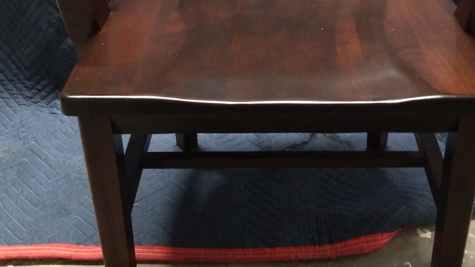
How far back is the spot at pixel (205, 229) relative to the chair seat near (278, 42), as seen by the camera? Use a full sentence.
The distance from the camera to the spot at pixel (205, 229) exceeds that to the chair seat near (278, 42) by 29.7 cm.
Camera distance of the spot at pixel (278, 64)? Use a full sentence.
The camera is separated from the spot at pixel (278, 64) by 103.0 cm.
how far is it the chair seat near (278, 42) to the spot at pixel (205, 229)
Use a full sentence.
distance from the chair seat near (278, 42) to the spot at pixel (205, 229) is roughly 44.1 cm
